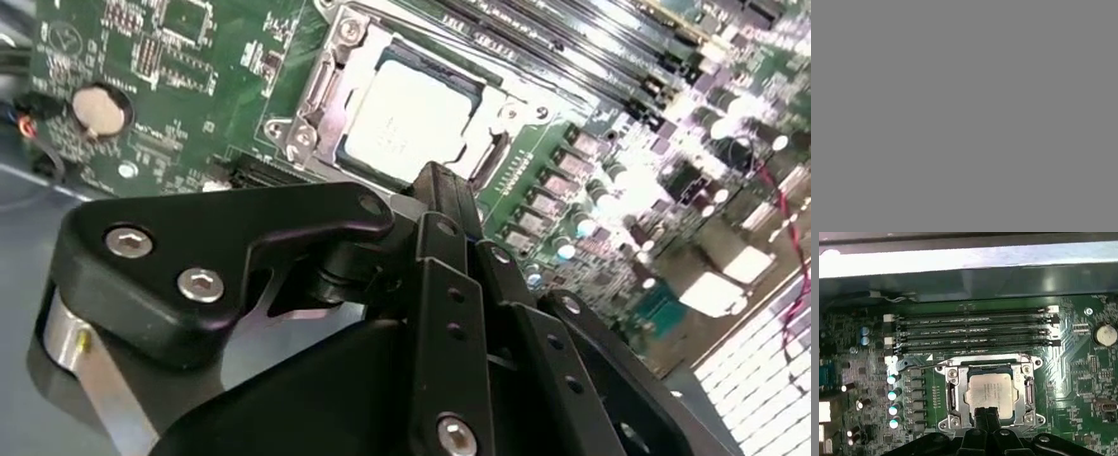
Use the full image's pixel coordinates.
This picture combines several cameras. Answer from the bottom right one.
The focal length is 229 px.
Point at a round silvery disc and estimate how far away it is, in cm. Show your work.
Location: (1105, 334)
Opposite edges: (1099, 328), (1114, 343)
Span in pixels = √((1114 - 1099)² + (343 - 328)²) = 21 px
Actual span ≈ 2.0 cm
Distance from the camera = focal length × actual span / span in pixels = 229 × 2.0 / 21 = 21.8 cm
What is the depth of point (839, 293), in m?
0.16
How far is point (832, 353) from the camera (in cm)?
21.5
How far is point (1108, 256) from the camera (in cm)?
7.1
